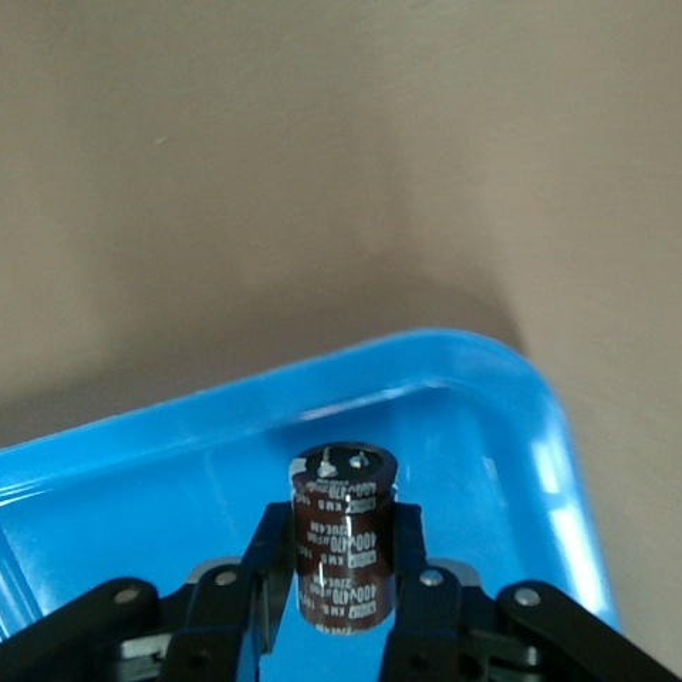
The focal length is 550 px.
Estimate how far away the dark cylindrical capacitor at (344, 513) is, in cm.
15.1
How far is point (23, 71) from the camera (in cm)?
17.7
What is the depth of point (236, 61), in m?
0.17
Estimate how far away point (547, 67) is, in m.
0.16
